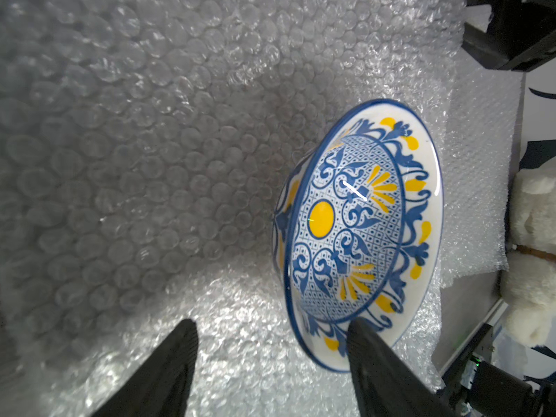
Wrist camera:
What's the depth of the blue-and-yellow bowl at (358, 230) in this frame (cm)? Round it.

16 centimeters

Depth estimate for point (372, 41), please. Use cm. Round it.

17 centimeters

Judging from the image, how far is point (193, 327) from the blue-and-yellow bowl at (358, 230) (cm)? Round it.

11 centimeters

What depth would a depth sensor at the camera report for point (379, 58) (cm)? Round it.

17 centimeters

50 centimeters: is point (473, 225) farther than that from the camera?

no

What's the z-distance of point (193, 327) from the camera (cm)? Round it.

9 centimeters

